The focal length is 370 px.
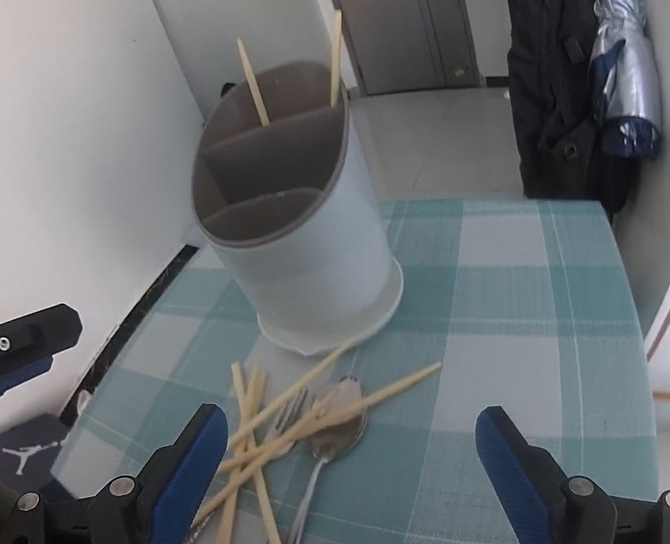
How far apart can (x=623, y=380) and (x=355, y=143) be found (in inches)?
8.33

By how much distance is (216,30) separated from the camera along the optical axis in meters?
1.314

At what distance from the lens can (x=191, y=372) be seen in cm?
27.9

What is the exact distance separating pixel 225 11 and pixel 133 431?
1.763m

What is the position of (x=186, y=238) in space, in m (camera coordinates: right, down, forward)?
(-0.543, -0.133, 1.270)

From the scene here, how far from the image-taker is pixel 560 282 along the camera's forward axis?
23.6cm

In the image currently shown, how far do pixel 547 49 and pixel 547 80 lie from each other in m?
0.041

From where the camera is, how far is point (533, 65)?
34.9 cm

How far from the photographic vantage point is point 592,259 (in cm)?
24.2

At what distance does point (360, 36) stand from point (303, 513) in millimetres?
2663

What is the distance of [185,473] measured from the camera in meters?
0.075

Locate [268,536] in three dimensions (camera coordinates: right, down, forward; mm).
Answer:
(-39, 143, 161)

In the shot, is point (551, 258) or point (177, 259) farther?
point (177, 259)

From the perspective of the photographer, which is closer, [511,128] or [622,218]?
[622,218]

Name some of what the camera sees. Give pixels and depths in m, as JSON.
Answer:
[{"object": "fork", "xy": [287, 417], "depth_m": 0.218}, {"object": "umbrella", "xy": [624, 75], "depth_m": 0.247}, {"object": "spoon", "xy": [339, 431], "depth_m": 0.196}]

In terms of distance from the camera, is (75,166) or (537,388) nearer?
(537,388)

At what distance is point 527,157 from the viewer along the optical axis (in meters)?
0.443

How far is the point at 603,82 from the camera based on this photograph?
0.270 m
